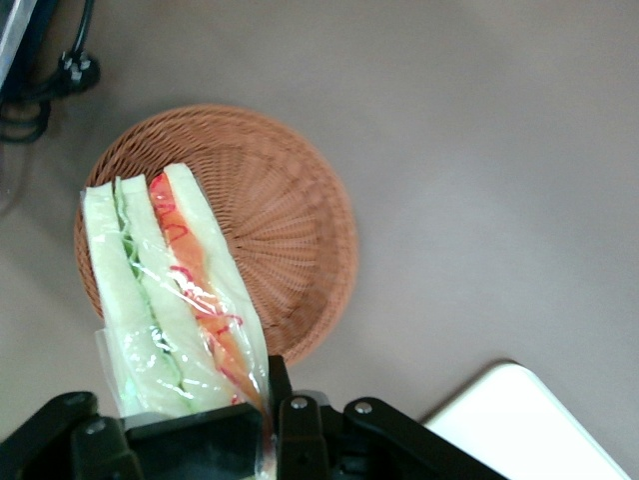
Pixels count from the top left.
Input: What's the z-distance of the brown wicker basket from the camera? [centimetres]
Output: 43.6 cm.
